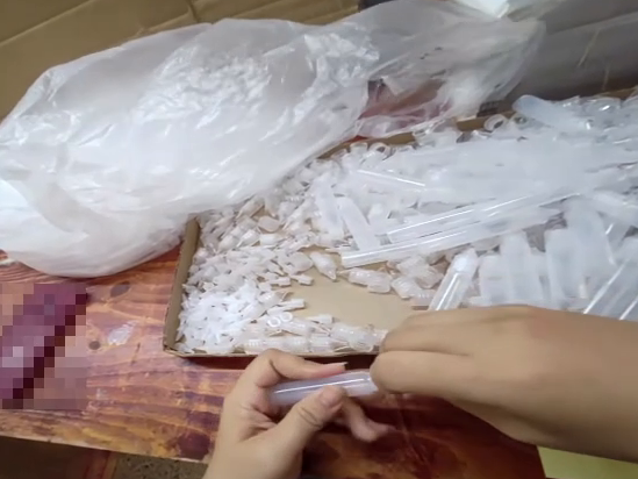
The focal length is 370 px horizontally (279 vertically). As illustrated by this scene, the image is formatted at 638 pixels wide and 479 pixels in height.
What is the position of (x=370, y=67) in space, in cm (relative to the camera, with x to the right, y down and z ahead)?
(2.7, -13.4, 25.7)

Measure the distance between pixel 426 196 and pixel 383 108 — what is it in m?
0.194

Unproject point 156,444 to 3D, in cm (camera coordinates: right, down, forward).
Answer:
(-12.6, 21.5, 25.0)

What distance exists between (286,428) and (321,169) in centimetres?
31.4

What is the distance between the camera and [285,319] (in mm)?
303

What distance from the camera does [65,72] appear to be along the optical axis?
0.773ft

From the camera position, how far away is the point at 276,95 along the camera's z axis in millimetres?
243

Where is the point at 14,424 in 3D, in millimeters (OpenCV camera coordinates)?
(-286, 232, 275)

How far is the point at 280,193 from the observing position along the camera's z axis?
409mm

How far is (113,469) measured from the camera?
0.811 meters

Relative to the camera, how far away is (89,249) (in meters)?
0.340

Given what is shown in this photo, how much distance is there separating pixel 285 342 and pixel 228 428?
0.100m

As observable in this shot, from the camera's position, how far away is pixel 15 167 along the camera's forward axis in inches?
8.38

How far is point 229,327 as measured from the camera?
301 millimetres

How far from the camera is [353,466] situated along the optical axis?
0.758ft
